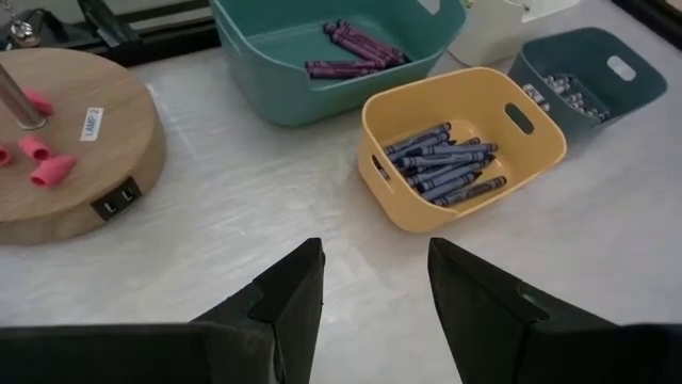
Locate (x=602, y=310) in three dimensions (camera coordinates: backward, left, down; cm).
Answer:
(-27.7, -21.0, 9.4)

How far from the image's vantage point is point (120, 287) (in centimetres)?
21.1

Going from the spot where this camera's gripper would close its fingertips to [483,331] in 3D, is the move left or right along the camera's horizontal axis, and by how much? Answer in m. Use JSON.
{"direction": "right", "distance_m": 0.019}

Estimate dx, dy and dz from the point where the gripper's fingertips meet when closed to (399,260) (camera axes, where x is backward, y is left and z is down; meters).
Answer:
(-0.155, -0.032, 0.031)

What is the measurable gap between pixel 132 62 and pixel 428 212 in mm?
279

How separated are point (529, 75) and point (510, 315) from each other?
13.01 inches

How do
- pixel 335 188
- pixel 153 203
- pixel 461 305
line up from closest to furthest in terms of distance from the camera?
1. pixel 461 305
2. pixel 153 203
3. pixel 335 188

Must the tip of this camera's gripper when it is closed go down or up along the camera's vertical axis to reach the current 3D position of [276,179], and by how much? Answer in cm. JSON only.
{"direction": "up", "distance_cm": 3.2}

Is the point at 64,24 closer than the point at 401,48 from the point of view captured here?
Yes

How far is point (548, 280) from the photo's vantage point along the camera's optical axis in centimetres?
28.2

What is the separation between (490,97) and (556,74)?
16.7 centimetres

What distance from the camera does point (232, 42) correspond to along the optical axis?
255mm

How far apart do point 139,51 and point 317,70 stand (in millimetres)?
154

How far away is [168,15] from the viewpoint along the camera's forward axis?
316 millimetres

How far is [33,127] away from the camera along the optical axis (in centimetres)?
21.2

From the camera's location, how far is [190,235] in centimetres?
23.8

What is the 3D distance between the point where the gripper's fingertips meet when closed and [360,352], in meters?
0.142

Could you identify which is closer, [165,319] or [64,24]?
[165,319]

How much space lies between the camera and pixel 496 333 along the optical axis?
67mm

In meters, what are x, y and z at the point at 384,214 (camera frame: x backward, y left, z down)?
(-0.282, -0.033, 0.016)

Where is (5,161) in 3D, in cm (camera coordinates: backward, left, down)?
(-19.9, 19.7, -2.0)

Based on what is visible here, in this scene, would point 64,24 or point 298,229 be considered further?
point 64,24

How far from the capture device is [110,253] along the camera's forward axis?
219mm

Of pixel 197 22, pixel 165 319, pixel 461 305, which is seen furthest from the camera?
pixel 197 22

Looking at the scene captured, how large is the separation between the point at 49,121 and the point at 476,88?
32.7cm

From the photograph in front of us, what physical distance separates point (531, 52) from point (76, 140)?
412 mm

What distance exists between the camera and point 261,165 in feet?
0.915
